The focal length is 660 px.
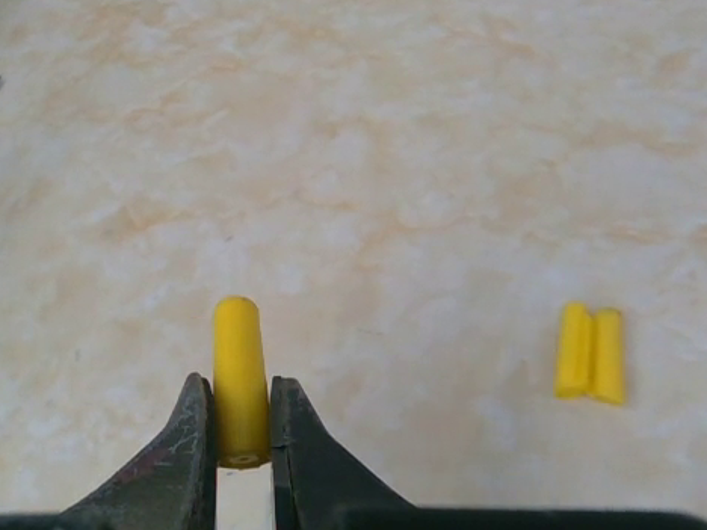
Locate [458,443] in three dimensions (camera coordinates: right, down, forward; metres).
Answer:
(0.045, 0.078, 0.287)

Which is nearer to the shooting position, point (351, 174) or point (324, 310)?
point (324, 310)

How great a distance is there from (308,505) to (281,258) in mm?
287

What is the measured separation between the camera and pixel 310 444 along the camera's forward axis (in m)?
0.10

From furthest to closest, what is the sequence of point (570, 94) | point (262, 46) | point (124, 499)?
point (262, 46) → point (570, 94) → point (124, 499)

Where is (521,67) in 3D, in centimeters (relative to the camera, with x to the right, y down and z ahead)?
(9.2, -11.0, 38.2)

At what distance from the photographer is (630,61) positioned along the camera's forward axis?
36.7 centimetres

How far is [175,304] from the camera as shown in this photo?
359mm

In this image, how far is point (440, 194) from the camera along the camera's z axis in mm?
354

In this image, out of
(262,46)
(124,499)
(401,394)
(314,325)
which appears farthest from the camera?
(262,46)

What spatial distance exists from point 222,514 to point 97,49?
1.653ft

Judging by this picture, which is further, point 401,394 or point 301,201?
point 301,201

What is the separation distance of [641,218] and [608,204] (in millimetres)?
16

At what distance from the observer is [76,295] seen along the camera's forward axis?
38.0 centimetres

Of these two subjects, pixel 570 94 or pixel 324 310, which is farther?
pixel 570 94

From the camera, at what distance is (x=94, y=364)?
352 mm

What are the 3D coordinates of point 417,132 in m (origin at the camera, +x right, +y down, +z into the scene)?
(0.035, -0.074, 0.378)

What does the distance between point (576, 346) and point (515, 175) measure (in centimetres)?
10.1

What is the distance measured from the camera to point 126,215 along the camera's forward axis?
40.3 cm

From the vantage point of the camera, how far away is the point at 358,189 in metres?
0.37

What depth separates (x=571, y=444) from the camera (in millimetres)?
277

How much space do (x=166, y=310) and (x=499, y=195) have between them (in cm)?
18.9

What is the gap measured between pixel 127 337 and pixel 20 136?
21.6 cm
